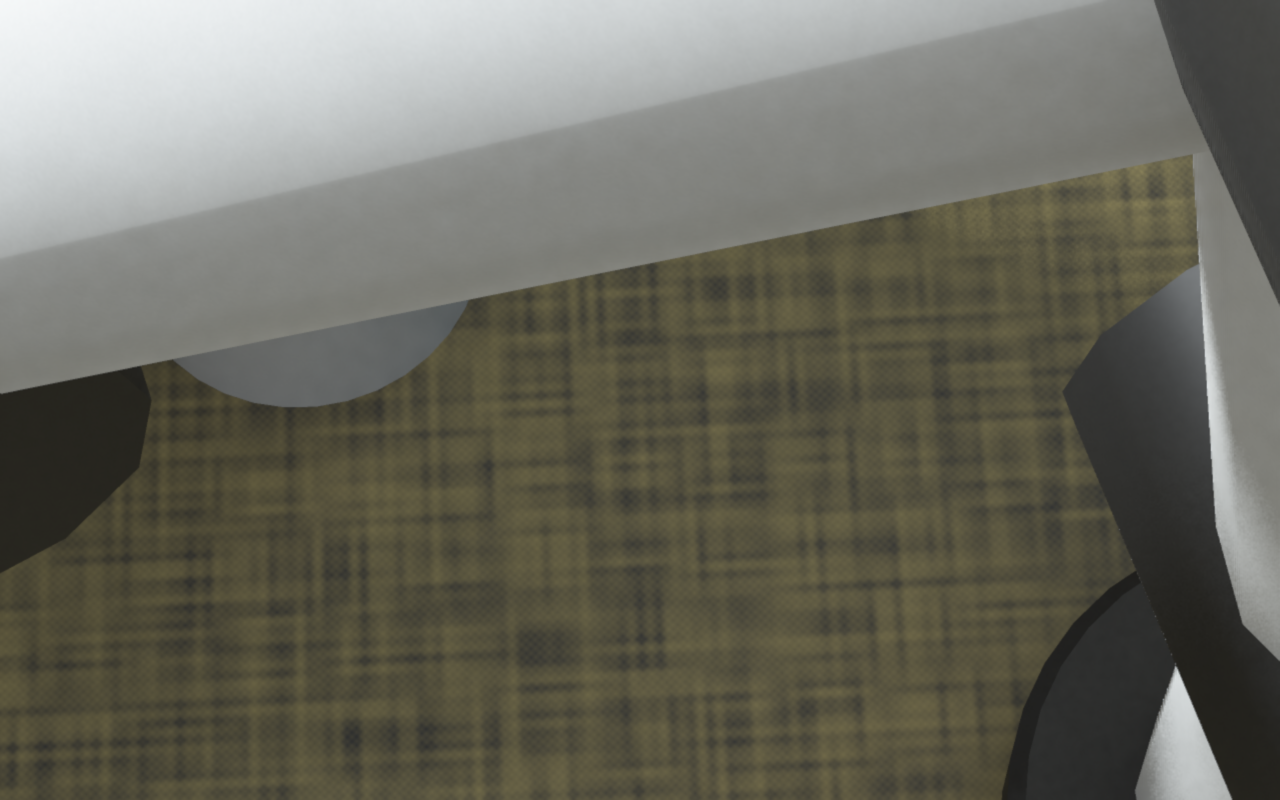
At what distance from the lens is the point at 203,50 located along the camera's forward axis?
17.52 inches

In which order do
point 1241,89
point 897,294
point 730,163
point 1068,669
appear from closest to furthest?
point 1241,89 → point 730,163 → point 1068,669 → point 897,294

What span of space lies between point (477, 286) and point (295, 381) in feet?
1.431

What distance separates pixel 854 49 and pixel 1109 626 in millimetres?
470

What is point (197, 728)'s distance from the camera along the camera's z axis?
0.884 meters

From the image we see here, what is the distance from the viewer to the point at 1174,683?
76.3cm

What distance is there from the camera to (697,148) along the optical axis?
1.379ft

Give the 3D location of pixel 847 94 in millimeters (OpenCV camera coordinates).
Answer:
(23, -33, 405)

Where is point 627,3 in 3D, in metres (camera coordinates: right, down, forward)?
(-0.001, -0.044, 0.410)

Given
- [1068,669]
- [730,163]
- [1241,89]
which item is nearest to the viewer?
[1241,89]

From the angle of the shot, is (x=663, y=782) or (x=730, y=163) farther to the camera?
(x=663, y=782)

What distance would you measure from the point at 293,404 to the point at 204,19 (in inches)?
18.59

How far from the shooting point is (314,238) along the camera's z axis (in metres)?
0.457

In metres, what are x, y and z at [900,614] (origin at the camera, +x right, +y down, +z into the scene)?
(0.063, 0.052, 0.891)

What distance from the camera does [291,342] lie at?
0.877 m

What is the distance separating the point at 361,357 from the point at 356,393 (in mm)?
20

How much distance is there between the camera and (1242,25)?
0.353m

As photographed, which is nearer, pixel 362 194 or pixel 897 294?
pixel 362 194

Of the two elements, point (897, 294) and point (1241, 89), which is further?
point (897, 294)

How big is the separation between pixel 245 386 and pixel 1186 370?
1.015ft

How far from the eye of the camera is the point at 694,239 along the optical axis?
446mm

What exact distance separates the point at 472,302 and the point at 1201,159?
1.480 feet

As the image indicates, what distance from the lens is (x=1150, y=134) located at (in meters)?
0.402
